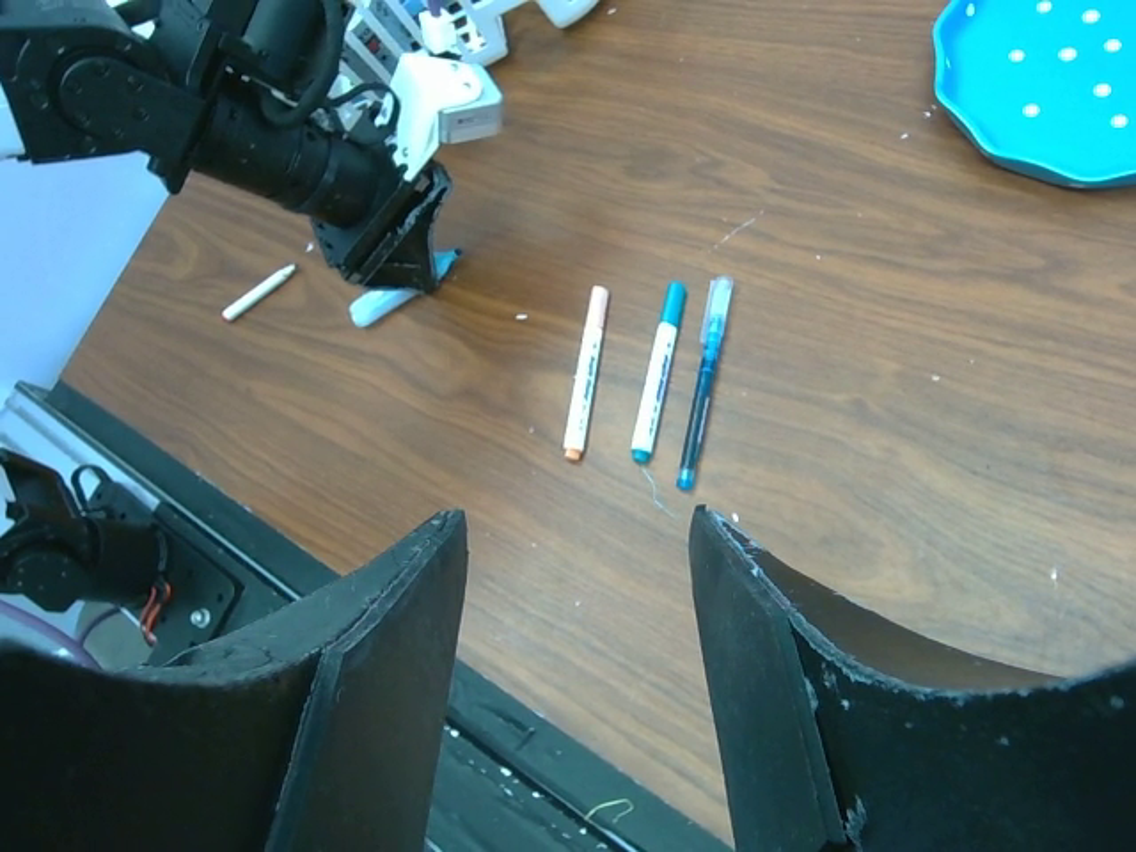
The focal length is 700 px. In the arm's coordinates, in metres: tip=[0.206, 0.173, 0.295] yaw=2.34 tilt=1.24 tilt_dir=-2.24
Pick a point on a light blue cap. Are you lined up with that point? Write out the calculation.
Light blue cap: at (677, 293)
Spot straight below the gripper: (756, 624)
Gap right in the picture ~ -0.032 m
Gap up in the picture ~ 0.212 m
Picture right, in the arm's axes = (cos(yaw), sin(yaw)) = (cos(2.34), sin(2.34)) = (-0.696, 0.718)
Picture up, in the arm's axes = (-sin(yaw), cos(yaw)) = (-0.718, -0.696)
Move = gap right * picture right + gap up * picture up = -0.032 * (-0.696, 0.718) + 0.212 * (-0.718, -0.696) = (-0.130, -0.171) m
Target = tip + move = (0.206, 0.173) + (-0.130, -0.171) = (0.076, 0.002) m
Distance to move = sqrt((-0.130)**2 + (-0.171)**2) = 0.215 m
Lined up (within 0.02 m)? 0.215 >= 0.02, so no
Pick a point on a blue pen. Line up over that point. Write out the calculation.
Blue pen: at (719, 293)
Spot straight below the gripper: (756, 624)
Gap right in the picture ~ -0.004 m
Gap up in the picture ~ 0.207 m
Picture right, in the arm's axes = (cos(yaw), sin(yaw)) = (cos(2.34), sin(2.34)) = (-0.696, 0.718)
Picture up, in the arm's axes = (-sin(yaw), cos(yaw)) = (-0.718, -0.696)
Move = gap right * picture right + gap up * picture up = -0.004 * (-0.696, 0.718) + 0.207 * (-0.718, -0.696) = (-0.146, -0.147) m
Target = tip + move = (0.206, 0.173) + (-0.146, -0.147) = (0.060, 0.026) m
Distance to move = sqrt((-0.146)**2 + (-0.147)**2) = 0.207 m
Lined up to begin with (within 0.02 m)? 0.207 >= 0.02, so no
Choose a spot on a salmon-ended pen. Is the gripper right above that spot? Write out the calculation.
Salmon-ended pen: at (597, 306)
Spot straight below the gripper: (756, 624)
Gap right in the picture ~ -0.088 m
Gap up in the picture ~ 0.214 m
Picture right, in the arm's axes = (cos(yaw), sin(yaw)) = (cos(2.34), sin(2.34)) = (-0.696, 0.718)
Picture up, in the arm's axes = (-sin(yaw), cos(yaw)) = (-0.718, -0.696)
Move = gap right * picture right + gap up * picture up = -0.088 * (-0.696, 0.718) + 0.214 * (-0.718, -0.696) = (-0.092, -0.212) m
Target = tip + move = (0.206, 0.173) + (-0.092, -0.212) = (0.114, -0.039) m
Distance to move = sqrt((-0.092)**2 + (-0.212)**2) = 0.231 m
Lined up (within 0.02 m)? 0.231 >= 0.02, so no
